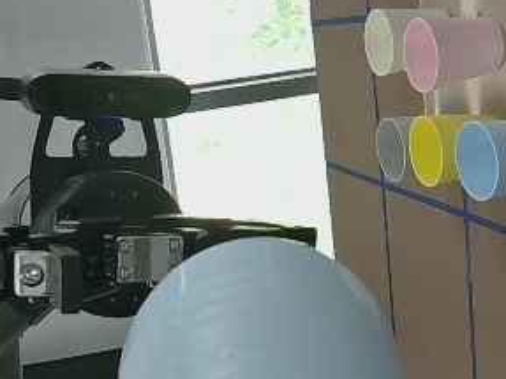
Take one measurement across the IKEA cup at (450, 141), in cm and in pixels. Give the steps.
Real span ≈ 6.9 cm
Opposite edges: (450, 115), (450, 180)
Span in pixels = 180 - 115 = 65 px
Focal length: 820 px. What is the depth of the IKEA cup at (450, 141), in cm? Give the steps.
Distance = focal length · real span / span in pixels = 820 · 6.9 / 65 = 87.0 cm
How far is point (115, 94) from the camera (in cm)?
42.1
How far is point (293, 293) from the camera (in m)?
0.155
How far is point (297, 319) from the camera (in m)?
0.146
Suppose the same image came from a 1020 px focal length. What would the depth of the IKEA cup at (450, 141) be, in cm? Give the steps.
Distance = focal length · real span / span in pixels = 1020 · 6.9 / 65 = 108.3 cm
